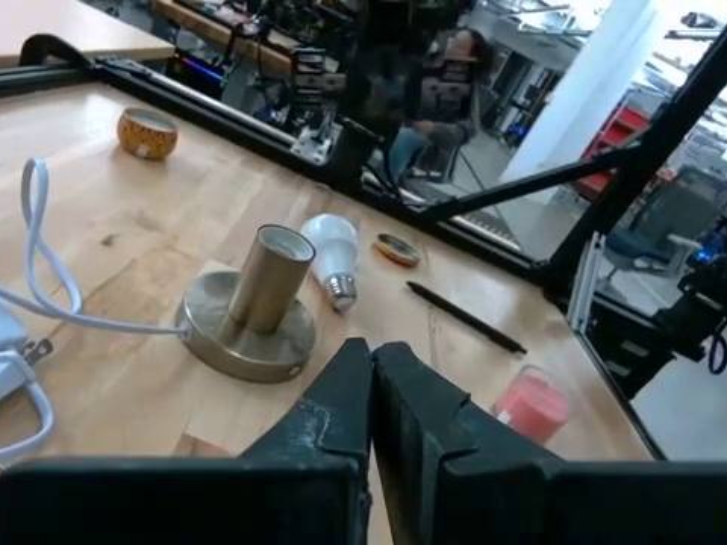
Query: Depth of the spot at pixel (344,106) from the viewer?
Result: 48.4 centimeters
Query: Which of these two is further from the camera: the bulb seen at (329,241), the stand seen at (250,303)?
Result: the bulb
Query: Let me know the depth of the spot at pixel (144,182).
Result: 46.4 centimeters
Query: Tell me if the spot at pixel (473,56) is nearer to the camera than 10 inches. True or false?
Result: false
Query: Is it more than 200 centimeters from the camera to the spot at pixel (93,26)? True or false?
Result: false
